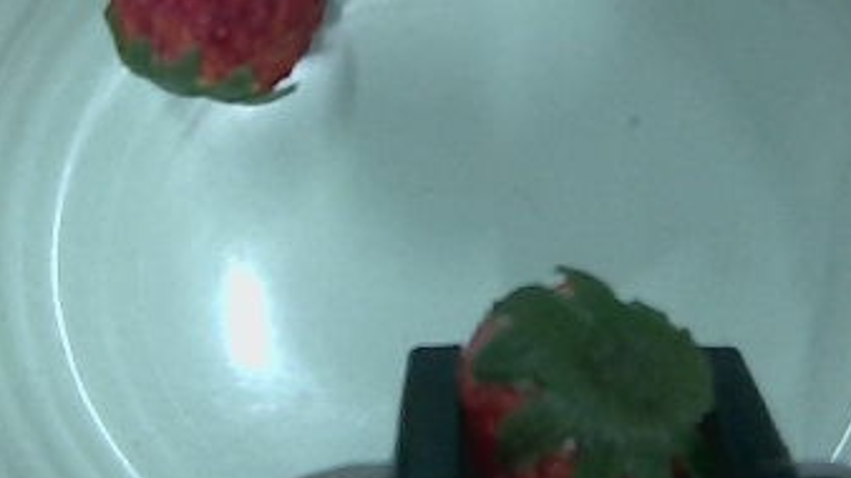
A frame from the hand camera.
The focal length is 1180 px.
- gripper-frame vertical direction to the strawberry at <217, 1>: Up.
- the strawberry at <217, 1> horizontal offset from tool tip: Left: 50 mm.
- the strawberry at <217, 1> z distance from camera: 163 mm.
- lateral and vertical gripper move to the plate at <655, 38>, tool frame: Right: 13 mm / up: 47 mm.
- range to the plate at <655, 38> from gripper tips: 62 mm.
